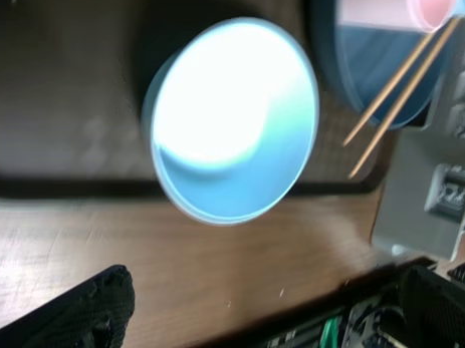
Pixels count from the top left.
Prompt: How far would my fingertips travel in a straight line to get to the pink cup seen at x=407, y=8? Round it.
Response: Approximately 21 cm

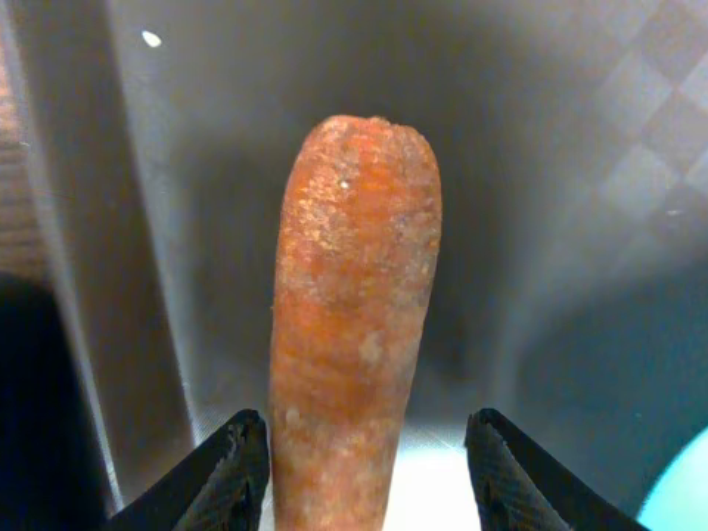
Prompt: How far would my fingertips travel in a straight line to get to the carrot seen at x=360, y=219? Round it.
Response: Approximately 5 cm

